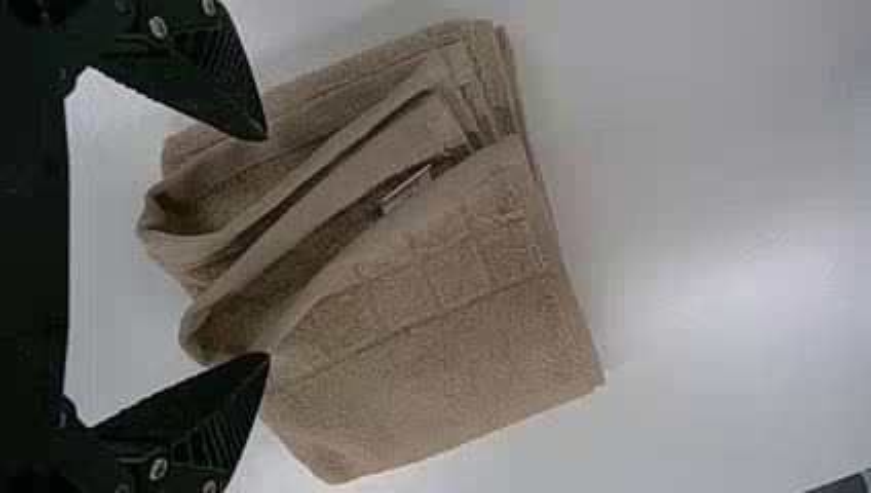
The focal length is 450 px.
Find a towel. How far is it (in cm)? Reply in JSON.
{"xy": [352, 237], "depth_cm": 21.9}
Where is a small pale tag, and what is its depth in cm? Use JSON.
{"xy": [415, 183], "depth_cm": 21.9}
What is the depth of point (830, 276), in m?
0.284
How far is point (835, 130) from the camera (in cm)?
25.4
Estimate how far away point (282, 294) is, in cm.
21.8
